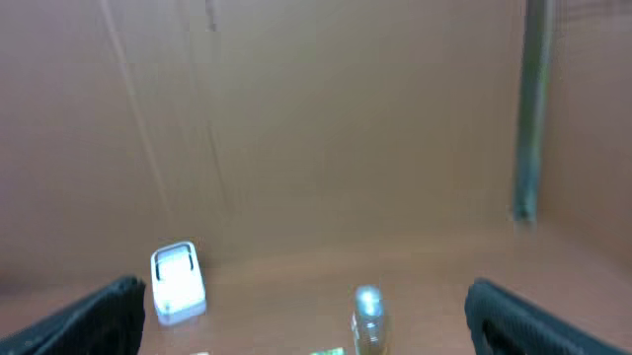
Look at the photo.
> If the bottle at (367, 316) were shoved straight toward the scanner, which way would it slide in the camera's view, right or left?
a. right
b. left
b
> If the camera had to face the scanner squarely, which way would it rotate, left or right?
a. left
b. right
a
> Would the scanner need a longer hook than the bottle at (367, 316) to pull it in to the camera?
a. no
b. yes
b
